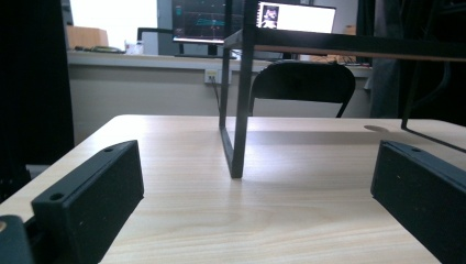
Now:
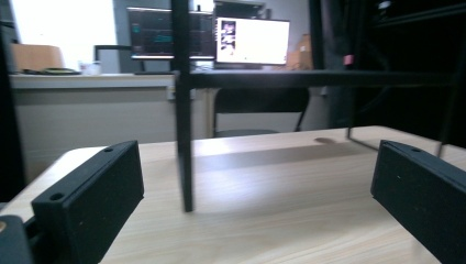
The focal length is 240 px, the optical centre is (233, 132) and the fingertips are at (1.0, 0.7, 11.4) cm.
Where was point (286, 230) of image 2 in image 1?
[339, 206]
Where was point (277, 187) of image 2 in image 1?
[329, 166]
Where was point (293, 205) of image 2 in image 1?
[346, 184]
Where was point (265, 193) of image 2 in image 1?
[316, 169]
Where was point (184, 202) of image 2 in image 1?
[229, 170]
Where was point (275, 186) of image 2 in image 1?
[327, 164]
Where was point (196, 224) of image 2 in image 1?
[245, 190]
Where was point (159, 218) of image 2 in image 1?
[206, 180]
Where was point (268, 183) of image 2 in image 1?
[318, 161]
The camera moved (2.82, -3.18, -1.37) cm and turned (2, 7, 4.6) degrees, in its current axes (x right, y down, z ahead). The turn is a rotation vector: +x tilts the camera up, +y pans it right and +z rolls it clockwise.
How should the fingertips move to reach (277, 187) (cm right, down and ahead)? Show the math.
Same point in image 1: (329, 166)
Lens distortion: small
Corrected for the turn = (329, 166) rotated by (-2, -7, -4.6) degrees = (299, 167)
Shift in x = 299 - 277 = 22 px
Pixels from centre = 299 - 233 = 66 px
Depth = (focal length × move right - pixels from centre × move ahead) / shift = (240 × 2.82 - 66 × (-1.37)) / 22 = (676.8 - (-90.42)) / 22 = 767.22 / 22 = 34.9 cm
Right of the camera = (x - centre x) × depth / focal length = (277 - 233) × 34.9 / 240 = 6.4 cm
Down from the camera = (y - centre y) × depth / focal length = (187 - 132) × 34.9 / 240 = 8.0 cm
From the fingertips = (right, down, depth) - fingertips = (6.4, 8.0, 34.9) - (1.0, 0.7, 11.4) = (5.4, 7.3, 23.5) cm
Would closing now pinch that exact spot? no
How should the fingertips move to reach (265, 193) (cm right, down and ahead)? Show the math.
Same point in image 1: (316, 169)
Lens distortion: small
Corrected for the turn = (316, 169) rotated by (-2, -7, -4.6) degrees = (288, 171)
Shift in x = 288 - 265 = 23 px
Pixels from centre = 288 - 233 = 55 px
Depth = (focal length × move right - pixels from centre × move ahead) / shift = (240 × 2.82 - 55 × (-1.37)) / 23 = (676.8 - (-75.35)) / 23 = 752.15 / 23 = 32.7 cm
Right of the camera = (x - centre x) × depth / focal length = (265 - 233) × 32.7 / 240 = 4.4 cm
Down from the camera = (y - centre y) × depth / focal length = (193 - 132) × 32.7 / 240 = 8.3 cm
From the fingertips = (right, down, depth) - fingertips = (4.4, 8.3, 32.7) - (1.0, 0.7, 11.4) = (3.4, 7.6, 21.3) cm
Would closing now pinch that exact spot? no
